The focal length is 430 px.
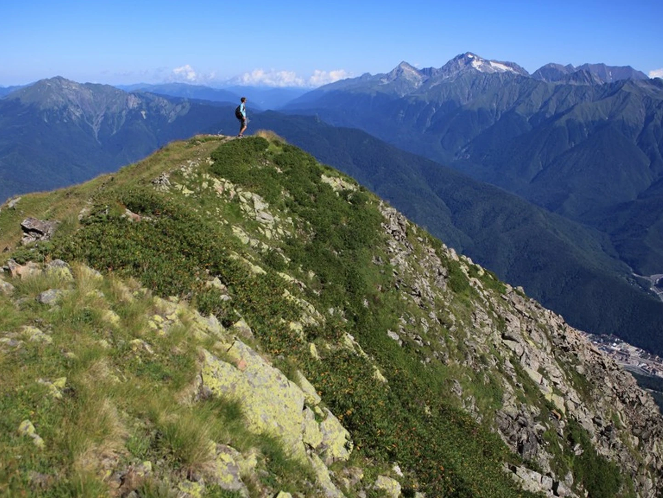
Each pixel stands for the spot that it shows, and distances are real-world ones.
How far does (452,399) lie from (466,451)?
6.56 metres

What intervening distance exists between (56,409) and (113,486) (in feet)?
5.53

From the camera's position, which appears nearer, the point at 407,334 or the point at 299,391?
the point at 299,391

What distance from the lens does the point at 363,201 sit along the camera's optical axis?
3226 centimetres

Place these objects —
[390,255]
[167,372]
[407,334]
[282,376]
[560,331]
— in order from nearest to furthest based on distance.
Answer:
[167,372], [282,376], [407,334], [390,255], [560,331]

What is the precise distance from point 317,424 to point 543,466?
2141 centimetres

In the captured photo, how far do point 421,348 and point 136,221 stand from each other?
54.6 ft

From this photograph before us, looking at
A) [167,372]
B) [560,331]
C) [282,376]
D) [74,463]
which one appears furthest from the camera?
[560,331]

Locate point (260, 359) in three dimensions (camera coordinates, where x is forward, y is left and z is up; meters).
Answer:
(11.15, 1.85, -2.88)

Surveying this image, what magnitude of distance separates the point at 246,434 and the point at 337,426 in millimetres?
3432

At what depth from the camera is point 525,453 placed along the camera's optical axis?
2516cm

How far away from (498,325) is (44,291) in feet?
103

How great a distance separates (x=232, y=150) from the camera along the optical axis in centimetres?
2880

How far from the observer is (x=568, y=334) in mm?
42352

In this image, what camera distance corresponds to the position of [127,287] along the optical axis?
11.3 m

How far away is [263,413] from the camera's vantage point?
9.68 m

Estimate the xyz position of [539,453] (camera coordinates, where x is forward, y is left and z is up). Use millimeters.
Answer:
(26029, -12798, -12538)

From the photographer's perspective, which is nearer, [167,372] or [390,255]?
[167,372]

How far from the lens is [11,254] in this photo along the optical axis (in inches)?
496

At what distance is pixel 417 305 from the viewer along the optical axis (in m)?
27.8

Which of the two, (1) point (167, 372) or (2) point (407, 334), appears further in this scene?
(2) point (407, 334)

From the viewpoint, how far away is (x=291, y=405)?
10563 mm

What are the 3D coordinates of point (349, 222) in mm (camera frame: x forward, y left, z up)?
(29553, -1266, 1876)
